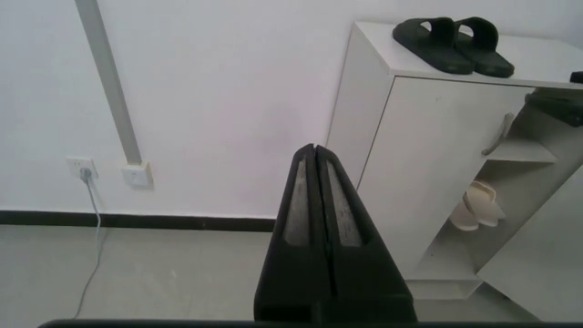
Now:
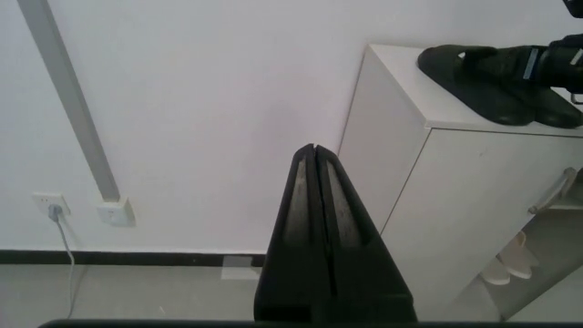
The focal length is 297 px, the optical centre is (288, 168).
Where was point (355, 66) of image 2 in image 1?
[343, 41]
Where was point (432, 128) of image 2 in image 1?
[395, 76]
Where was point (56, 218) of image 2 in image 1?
[87, 180]
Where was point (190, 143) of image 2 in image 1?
[204, 110]
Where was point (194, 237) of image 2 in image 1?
[205, 201]
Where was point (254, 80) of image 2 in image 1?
[259, 54]
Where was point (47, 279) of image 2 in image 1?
[75, 238]
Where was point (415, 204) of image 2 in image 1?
[388, 144]
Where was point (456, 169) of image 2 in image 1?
[418, 111]
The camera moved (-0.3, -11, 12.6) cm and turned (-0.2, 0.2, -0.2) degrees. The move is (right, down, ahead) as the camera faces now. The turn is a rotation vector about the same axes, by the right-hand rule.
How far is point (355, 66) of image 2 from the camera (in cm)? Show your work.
Match in image 1: (343, 41)
Lens distortion: small
Without the rotation = (343, 41) rotated by (0.2, -0.2, 0.2) degrees = (342, 40)
Shift in y = 40 - 66 = -26 px
Pixels from centre = 40 - 168 = -128 px
Depth = (focal length * move down - pixels from centre * move ahead) / shift = (297 * (-11) - (-128) * 12.6) / (-26) = (-3267 - (-1612.8)) / (-26) = -1654.2 / (-26) = 63.6 cm
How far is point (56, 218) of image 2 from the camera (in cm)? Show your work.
Match in image 1: (87, 180)
Lens distortion: small
Without the rotation = (87, 180) rotated by (0.2, -0.2, 0.2) degrees = (85, 178)
Shift in y = 178 - 218 = -40 px
Pixels from centre = 178 - 168 = 10 px
Depth = (focal length * move down - pixels from centre * move ahead) / shift = (297 * (-11) - 10 * 12.6) / (-40) = (-3267 - 126) / (-40) = -3393 / (-40) = 84.8 cm
